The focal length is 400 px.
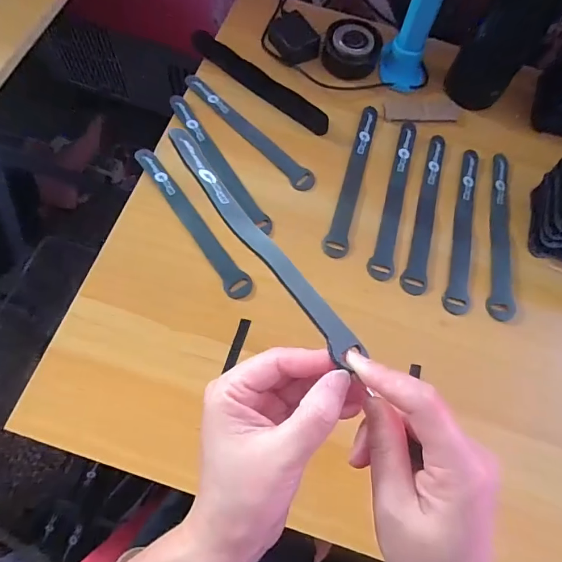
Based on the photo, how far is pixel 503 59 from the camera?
0.48m

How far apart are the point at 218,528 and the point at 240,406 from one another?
2.19 inches

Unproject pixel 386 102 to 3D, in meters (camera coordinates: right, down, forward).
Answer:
(0.132, -0.224, 0.505)

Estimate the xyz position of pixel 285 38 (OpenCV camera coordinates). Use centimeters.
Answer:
(0.6, -32.6, 54.1)

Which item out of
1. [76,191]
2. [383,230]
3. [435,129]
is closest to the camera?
[383,230]

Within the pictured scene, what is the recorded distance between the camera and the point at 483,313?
0.40 metres

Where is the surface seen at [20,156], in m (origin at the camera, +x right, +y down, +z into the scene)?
(-0.540, -0.258, 0.834)

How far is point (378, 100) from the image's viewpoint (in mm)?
506

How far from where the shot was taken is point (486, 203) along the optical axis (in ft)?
1.50

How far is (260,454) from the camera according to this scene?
0.638ft

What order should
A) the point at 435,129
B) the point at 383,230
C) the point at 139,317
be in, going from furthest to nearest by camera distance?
the point at 435,129
the point at 383,230
the point at 139,317

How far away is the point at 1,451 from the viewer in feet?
2.43

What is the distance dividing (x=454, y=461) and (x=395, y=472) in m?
0.03

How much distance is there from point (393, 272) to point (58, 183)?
835mm

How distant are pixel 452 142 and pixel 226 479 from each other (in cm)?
45.8

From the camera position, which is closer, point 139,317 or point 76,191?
point 139,317

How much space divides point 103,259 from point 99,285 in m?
0.03

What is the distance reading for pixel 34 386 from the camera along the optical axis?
13.26 inches

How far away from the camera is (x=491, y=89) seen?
0.51 meters

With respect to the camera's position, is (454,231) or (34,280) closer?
(454,231)

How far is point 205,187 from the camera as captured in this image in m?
0.26

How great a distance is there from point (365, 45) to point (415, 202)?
23.0cm
